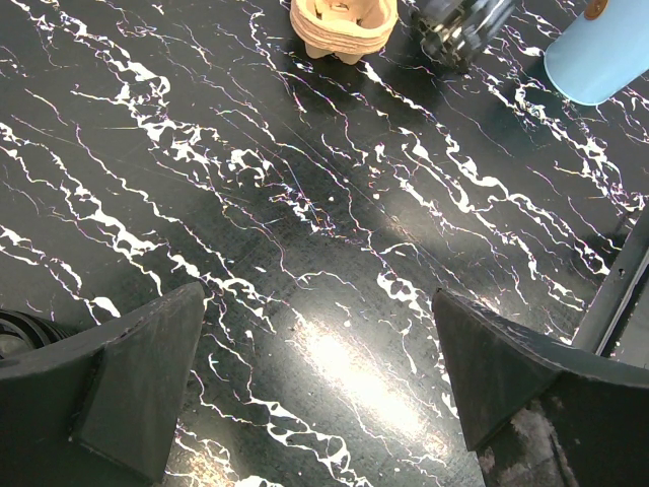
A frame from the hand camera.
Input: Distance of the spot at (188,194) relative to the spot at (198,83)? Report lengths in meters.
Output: Looks like 0.125m.
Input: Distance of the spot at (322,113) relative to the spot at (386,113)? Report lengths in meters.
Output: Looks like 0.075m.
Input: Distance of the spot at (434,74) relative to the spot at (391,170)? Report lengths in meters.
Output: Looks like 0.150m.
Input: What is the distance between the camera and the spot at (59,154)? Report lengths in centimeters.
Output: Approximately 36.1cm.
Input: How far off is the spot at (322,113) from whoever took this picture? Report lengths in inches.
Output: 17.0in, roughly.
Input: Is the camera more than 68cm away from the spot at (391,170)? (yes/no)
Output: No.
